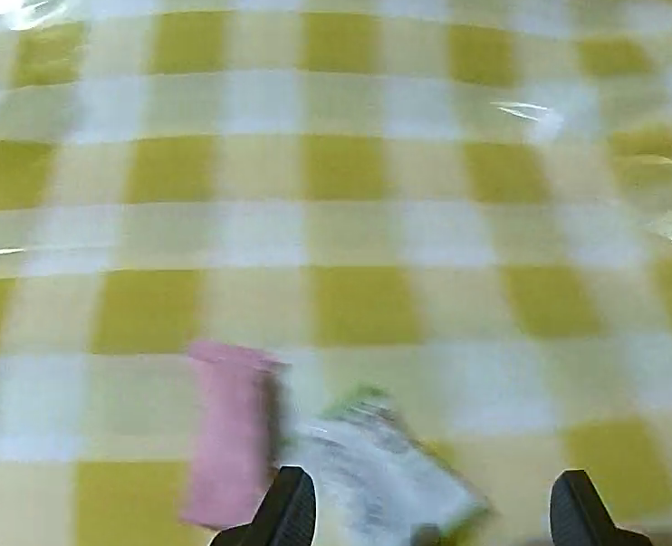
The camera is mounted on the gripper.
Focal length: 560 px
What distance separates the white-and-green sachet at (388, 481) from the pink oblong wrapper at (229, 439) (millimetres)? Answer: 63
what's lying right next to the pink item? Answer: a white and green packet
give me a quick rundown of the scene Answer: The camera looks down at a surface with a yellow and white checked cover that has a shiny, plastic-like finish. A pink oblong item and a white and green packet lie close together near two black gripper tips. The image is a bit blurry.
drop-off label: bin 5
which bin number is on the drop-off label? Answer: The label says bin 5.
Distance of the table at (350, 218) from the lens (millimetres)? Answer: 321
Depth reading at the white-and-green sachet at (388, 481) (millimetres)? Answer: 199
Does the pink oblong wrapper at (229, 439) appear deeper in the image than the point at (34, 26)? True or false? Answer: false
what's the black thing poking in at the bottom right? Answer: It looks like one of the gripper's finger tips.
